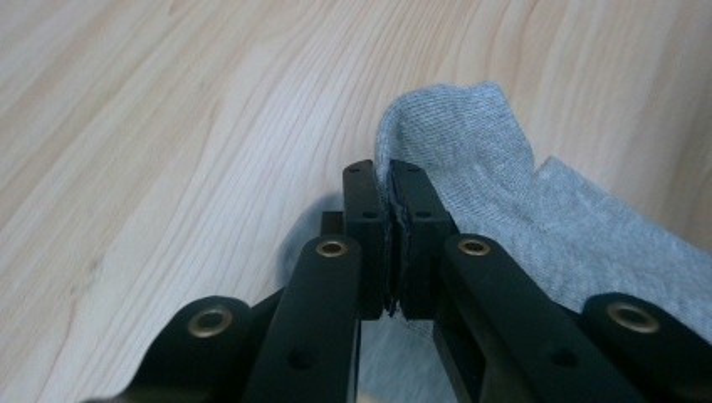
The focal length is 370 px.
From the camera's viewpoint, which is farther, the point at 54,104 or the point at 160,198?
the point at 54,104

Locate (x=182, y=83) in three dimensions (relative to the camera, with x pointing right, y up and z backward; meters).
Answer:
(-0.095, 0.065, -0.199)

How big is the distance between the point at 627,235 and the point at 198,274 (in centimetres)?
16.9

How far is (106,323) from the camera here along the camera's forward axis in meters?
0.158

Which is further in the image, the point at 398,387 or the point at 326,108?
the point at 326,108

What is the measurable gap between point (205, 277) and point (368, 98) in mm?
118

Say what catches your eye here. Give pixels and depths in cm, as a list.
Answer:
- fabric (471, 158): 13.4 cm

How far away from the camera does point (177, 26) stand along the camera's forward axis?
0.212m

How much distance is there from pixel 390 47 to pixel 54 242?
7.65 inches

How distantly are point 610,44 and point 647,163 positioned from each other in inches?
2.76

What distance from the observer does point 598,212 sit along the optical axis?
0.128 meters

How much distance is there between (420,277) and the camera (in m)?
0.086

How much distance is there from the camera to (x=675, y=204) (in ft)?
0.536

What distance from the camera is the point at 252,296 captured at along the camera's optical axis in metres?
0.159

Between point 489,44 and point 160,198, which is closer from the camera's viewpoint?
point 160,198

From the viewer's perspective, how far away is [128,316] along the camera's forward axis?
0.159 meters

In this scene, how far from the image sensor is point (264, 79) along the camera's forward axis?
197 mm

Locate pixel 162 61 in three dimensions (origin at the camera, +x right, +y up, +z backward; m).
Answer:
(-0.110, 0.079, -0.204)
